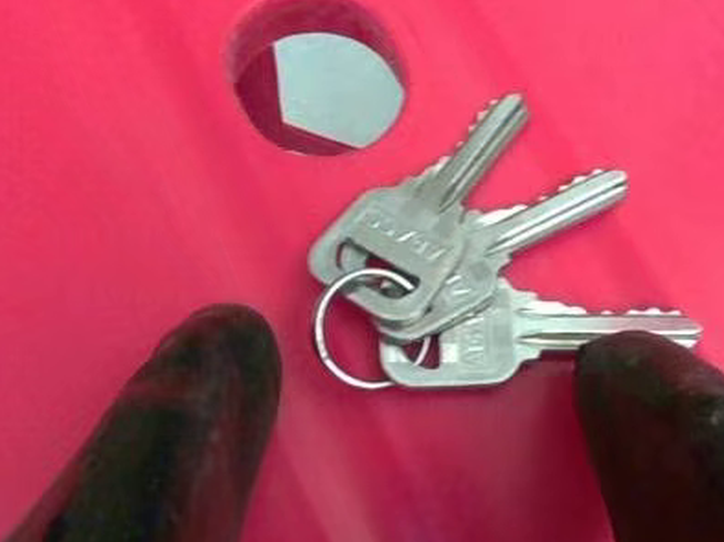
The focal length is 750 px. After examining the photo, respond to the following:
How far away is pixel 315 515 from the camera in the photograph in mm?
100

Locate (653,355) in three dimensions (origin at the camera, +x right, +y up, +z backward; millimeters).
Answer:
(37, -11, -91)

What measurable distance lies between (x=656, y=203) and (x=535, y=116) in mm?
24

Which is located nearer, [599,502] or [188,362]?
[188,362]

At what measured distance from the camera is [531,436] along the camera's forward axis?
0.105m

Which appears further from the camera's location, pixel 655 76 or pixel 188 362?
pixel 655 76

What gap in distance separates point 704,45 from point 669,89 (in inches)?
0.44

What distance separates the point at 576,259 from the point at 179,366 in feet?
0.211

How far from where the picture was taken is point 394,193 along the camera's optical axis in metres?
0.111

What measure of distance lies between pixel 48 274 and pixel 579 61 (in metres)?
0.091

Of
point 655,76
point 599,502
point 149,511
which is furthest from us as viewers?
point 655,76

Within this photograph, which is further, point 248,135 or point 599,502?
point 248,135

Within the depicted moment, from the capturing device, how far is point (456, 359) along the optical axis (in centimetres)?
10.4

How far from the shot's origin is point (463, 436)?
10.4cm

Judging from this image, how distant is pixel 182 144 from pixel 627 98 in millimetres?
73

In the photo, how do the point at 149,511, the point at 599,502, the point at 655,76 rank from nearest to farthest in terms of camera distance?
the point at 149,511, the point at 599,502, the point at 655,76

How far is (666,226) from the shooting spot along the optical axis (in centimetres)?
11.3

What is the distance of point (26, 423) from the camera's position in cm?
10.5

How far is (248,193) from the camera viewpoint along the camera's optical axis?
0.386 ft

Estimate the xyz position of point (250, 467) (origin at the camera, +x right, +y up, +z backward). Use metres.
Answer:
(-0.013, -0.023, -0.085)

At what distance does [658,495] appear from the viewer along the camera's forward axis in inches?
2.90

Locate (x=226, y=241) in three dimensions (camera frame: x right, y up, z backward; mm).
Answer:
(-21, 5, -115)
